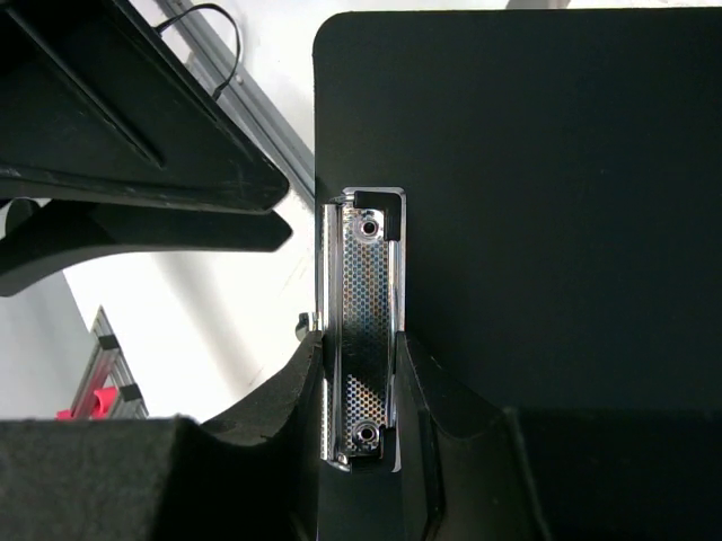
Pixel (77, 59) lies at roughly 12 centimetres from the camera.
distance from pixel (217, 83) to pixel (35, 443) is roughly 58 centimetres
The camera is separated from pixel (217, 83) by 54 centimetres.
